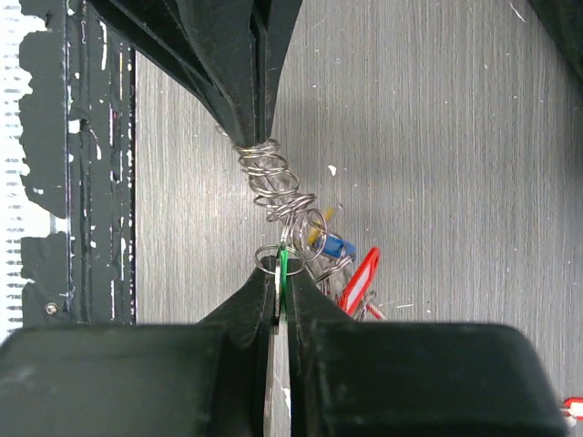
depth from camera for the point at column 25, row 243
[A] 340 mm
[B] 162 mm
A
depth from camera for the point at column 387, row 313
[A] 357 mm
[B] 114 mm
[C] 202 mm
A
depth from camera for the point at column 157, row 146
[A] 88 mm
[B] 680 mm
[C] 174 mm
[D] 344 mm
D
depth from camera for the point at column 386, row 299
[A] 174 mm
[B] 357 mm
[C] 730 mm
B
